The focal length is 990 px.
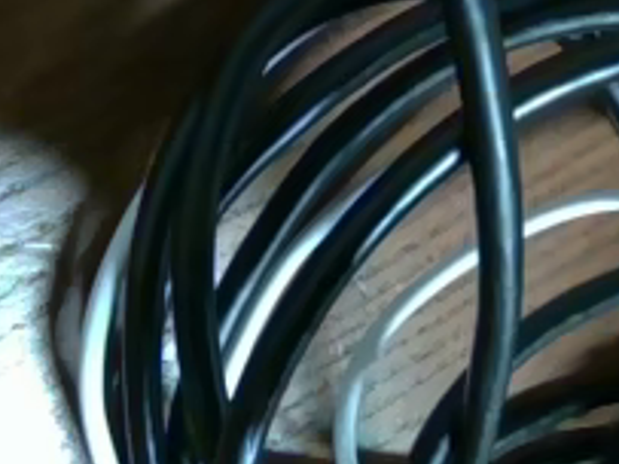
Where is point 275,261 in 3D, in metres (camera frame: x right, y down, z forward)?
(-0.004, 0.004, 0.118)

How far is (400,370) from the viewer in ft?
0.493

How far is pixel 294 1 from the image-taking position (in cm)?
11.4

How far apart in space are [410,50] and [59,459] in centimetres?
6.8

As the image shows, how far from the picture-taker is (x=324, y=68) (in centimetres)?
11.8

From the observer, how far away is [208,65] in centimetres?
12.1

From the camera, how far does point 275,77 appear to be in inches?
4.82

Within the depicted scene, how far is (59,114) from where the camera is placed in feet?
0.377

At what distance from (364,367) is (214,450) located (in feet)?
0.099

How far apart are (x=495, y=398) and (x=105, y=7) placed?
2.39 inches

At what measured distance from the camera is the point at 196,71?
12.1 cm

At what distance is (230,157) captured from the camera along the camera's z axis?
111mm

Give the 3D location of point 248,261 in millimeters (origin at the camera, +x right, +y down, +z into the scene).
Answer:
(-7, 4, 118)

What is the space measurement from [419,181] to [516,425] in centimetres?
7.0

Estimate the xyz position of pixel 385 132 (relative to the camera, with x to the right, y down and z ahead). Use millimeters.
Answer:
(9, -12, 120)

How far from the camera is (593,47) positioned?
111 mm

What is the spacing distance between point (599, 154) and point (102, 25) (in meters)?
0.080

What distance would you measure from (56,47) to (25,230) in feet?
0.069
